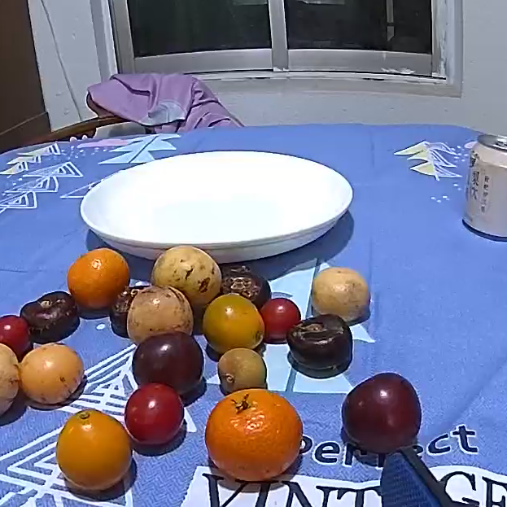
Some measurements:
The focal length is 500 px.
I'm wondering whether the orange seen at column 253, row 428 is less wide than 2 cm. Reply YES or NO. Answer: NO
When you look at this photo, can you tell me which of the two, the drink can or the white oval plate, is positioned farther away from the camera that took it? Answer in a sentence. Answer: Of the two, the drink can and the white oval plate, the farther is the white oval plate.
